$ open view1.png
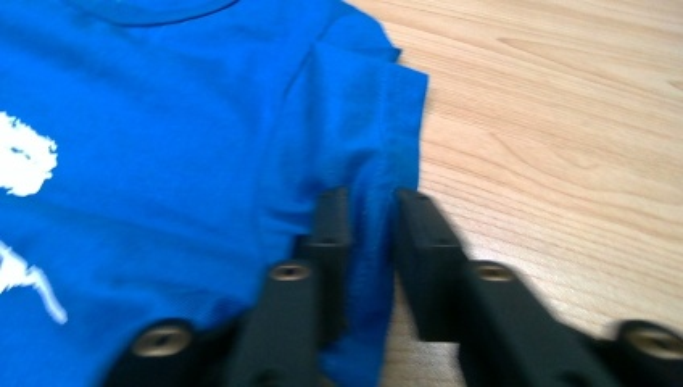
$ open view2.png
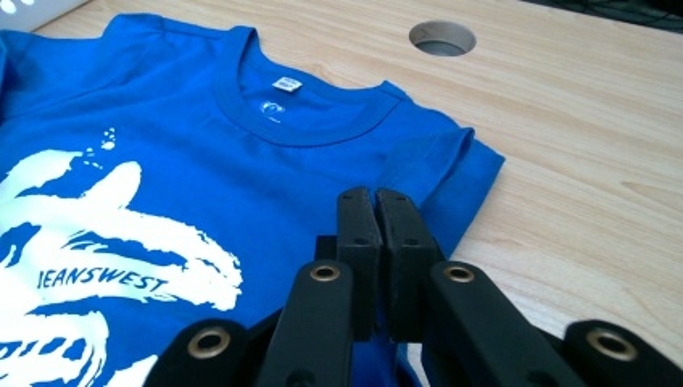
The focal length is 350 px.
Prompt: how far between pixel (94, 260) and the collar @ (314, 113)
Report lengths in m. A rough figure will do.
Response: 0.13 m

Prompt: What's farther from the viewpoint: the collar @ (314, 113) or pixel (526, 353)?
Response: the collar @ (314, 113)

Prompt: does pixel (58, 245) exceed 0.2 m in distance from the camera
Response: no

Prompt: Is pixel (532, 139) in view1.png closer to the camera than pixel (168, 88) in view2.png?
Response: yes

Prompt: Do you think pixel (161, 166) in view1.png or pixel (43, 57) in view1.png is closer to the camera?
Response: pixel (161, 166) in view1.png

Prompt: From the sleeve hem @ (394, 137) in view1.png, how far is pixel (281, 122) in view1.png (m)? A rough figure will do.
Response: 0.04 m

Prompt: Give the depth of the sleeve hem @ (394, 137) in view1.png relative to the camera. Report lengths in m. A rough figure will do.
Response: 0.11 m

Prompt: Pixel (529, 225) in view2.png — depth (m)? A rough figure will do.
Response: 0.17 m

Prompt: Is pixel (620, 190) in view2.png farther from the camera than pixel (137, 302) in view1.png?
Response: yes

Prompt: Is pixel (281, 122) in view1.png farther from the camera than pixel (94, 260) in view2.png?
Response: no

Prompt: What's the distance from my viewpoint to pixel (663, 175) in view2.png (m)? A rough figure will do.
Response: 0.18 m

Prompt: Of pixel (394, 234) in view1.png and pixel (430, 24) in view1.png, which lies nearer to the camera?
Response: pixel (394, 234) in view1.png

